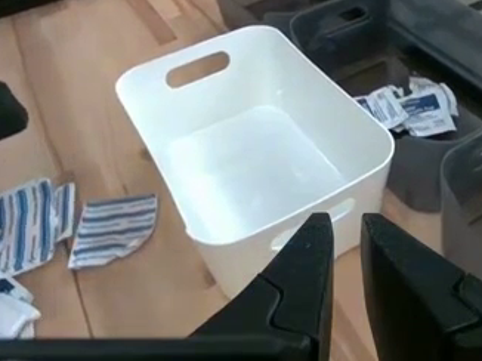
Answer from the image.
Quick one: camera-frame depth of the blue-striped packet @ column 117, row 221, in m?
About 0.370 m.
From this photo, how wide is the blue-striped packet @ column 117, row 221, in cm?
About 5.9 cm.
